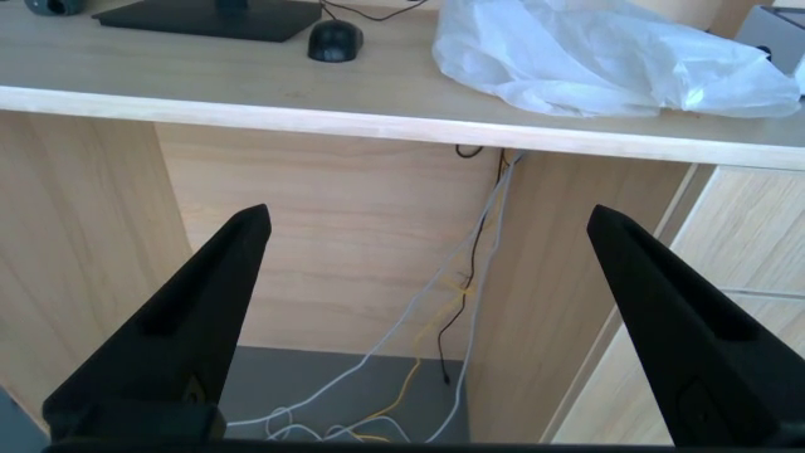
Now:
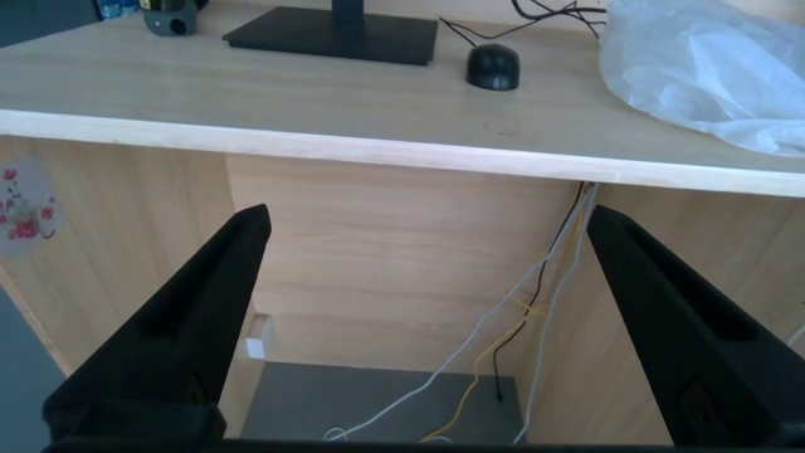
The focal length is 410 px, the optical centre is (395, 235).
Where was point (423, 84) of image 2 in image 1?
[260, 57]
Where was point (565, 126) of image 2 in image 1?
[360, 90]
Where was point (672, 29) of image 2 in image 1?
[468, 0]
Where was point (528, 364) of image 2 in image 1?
[470, 346]
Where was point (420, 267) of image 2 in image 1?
[356, 249]
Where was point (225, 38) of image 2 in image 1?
[96, 17]
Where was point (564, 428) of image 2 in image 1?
[489, 406]
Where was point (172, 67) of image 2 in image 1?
[26, 41]
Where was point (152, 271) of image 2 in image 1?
[66, 242]
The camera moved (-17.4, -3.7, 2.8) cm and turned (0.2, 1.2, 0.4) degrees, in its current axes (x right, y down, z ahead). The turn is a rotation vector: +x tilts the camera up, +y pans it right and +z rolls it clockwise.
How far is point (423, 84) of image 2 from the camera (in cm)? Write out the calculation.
Same point in image 1: (260, 57)
Lens distortion: small
With the camera's turn undone = (260, 57) rotated by (-0.2, -1.2, -0.4) degrees = (249, 58)
Shift in x = 249 - 423 = -174 px
Pixels from centre = 249 - 395 = -146 px
Depth = (focal length × move right - pixels from centre × move ahead) / shift = (410 × (-17.4) - (-146) × 2.8) / (-174) = (-7134 - (-408.8)) / (-174) = -6725.2 / (-174) = 38.7 cm
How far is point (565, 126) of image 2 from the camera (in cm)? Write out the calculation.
Same point in image 1: (360, 90)
Lens distortion: small
With the camera's turn undone = (360, 90) rotated by (-0.2, -1.2, -0.4) degrees = (350, 92)
Shift in x = 350 - 565 = -215 px
Pixels from centre = 350 - 395 = -45 px
Depth = (focal length × move right - pixels from centre × move ahead) / shift = (410 × (-17.4) - (-45) × 2.8) / (-215) = (-7134 - (-126)) / (-215) = -7008 / (-215) = 32.6 cm
